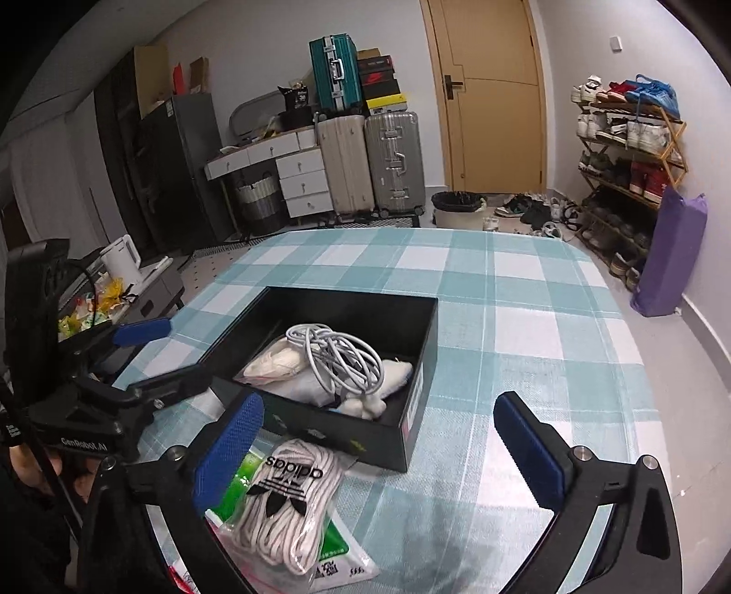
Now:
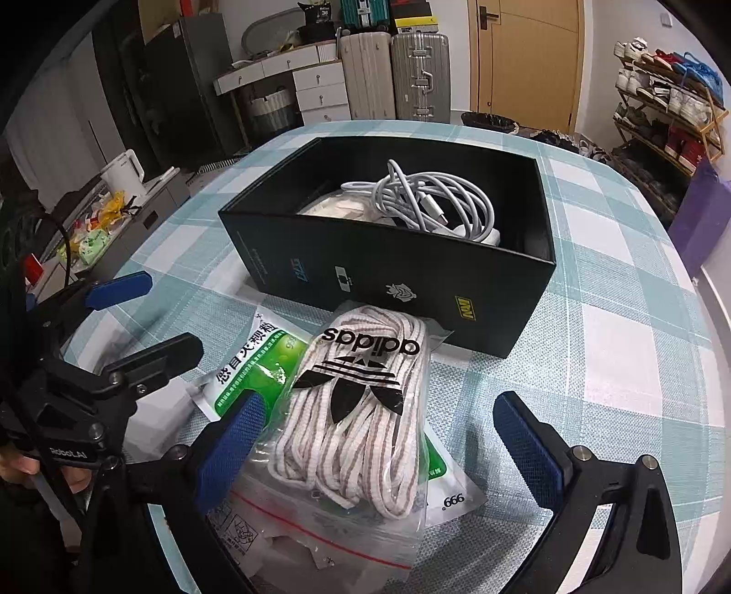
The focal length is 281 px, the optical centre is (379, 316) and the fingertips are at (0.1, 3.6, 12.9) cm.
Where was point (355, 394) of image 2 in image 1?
[281, 501]
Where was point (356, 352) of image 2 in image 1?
[284, 474]
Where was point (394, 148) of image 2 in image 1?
[323, 299]
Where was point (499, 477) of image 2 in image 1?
[390, 558]
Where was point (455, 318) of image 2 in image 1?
[355, 450]
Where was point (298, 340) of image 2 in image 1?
[256, 457]
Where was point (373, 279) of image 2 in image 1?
[298, 424]
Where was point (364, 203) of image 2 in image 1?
[300, 351]
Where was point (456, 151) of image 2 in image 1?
[368, 302]
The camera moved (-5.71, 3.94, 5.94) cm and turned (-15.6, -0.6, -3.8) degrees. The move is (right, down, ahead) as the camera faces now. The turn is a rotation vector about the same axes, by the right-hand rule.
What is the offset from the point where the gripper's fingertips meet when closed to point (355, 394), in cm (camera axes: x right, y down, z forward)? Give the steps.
Match in image 1: (281, 501)
Lens distortion: too large to triangulate
Depth ≈ 10.7 cm
Right of the camera = (x − centre x) × depth ÷ focal length = (355 − 379) × 10.7 ÷ 281 = -0.9 cm
Down from the camera = (y − centre y) × depth ÷ focal length = (394 − 316) × 10.7 ÷ 281 = 3.0 cm
Offset = (right, down, depth) − fingertips = (-0.9, 3.0, 10.7) − (0.1, 3.6, 12.9) = (-1.0, -0.6, -2.2) cm
Between the fingers? maybe
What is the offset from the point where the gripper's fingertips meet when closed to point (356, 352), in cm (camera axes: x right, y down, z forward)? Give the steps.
Match in image 1: (284, 474)
Lens distortion: too large to triangulate
Depth ≈ 12.3 cm
Right of the camera = (x − centre x) × depth ÷ focal length = (356 − 379) × 12.3 ÷ 281 = -1.0 cm
Down from the camera = (y − centre y) × depth ÷ focal length = (352 − 316) × 12.3 ÷ 281 = 1.6 cm
Offset = (right, down, depth) − fingertips = (-1.0, 1.6, 12.3) − (0.1, 3.6, 12.9) = (-1.1, -2.0, -0.6) cm
Between the fingers? no
